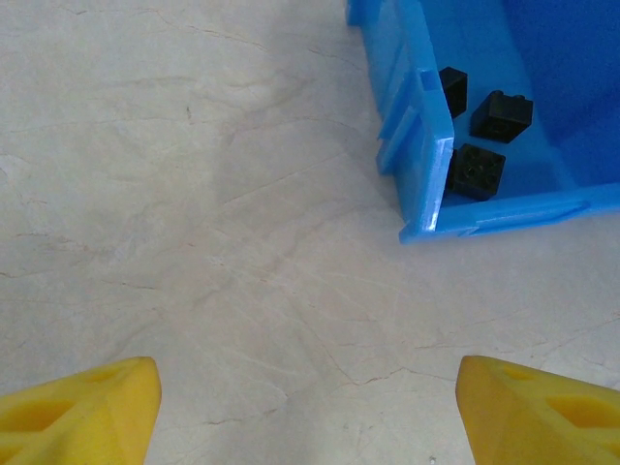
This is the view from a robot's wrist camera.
The blue bin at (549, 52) sits on which side of the fingers, left or right?
Answer:
Right.
Is the gripper going to be short of the blue bin even after moving 10 cm in the direction it points? Return a boolean.
Answer:
True
For the tool to point directly at the blue bin, does it move up or down in the camera picture?
Answer:
Up.
